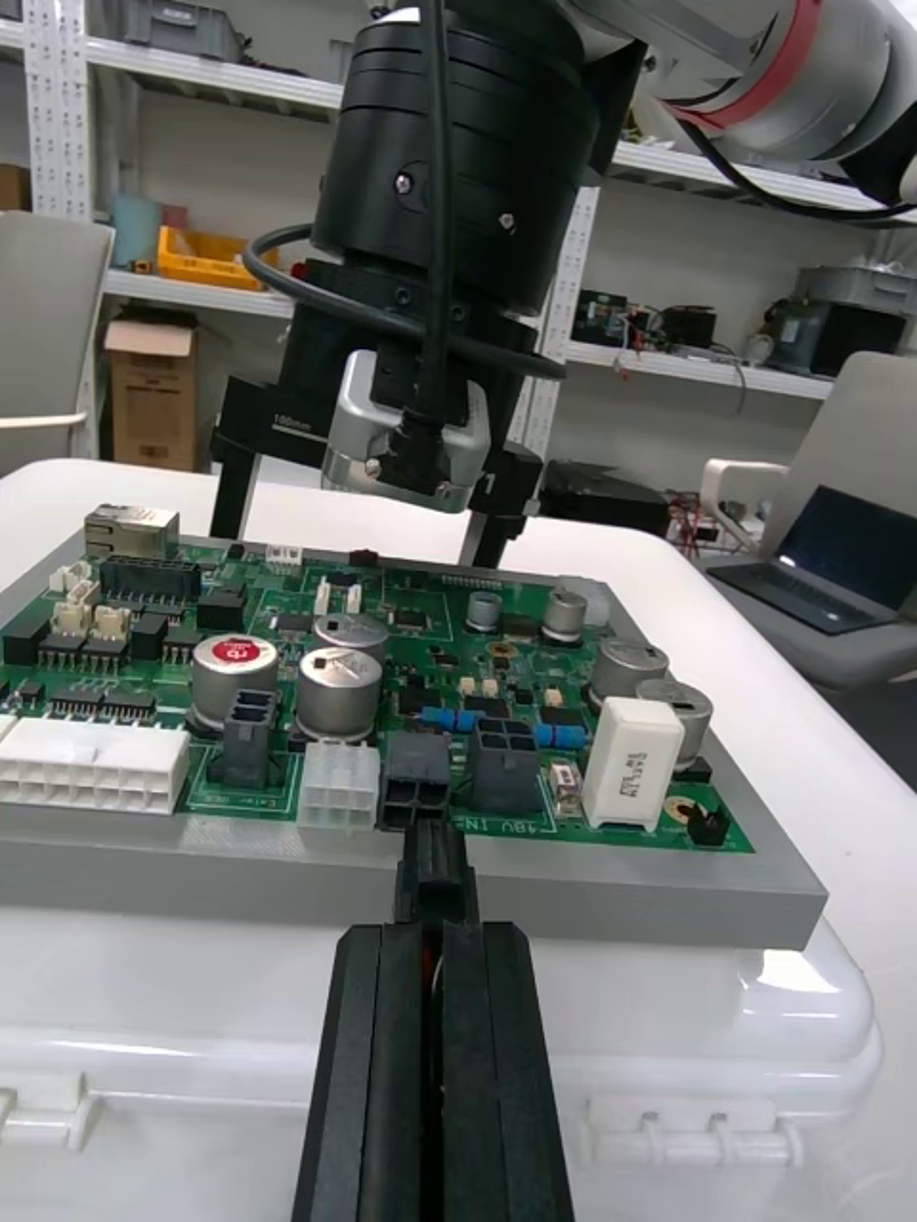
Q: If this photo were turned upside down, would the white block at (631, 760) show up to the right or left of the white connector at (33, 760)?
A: left
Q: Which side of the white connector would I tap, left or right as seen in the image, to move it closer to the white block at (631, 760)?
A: left
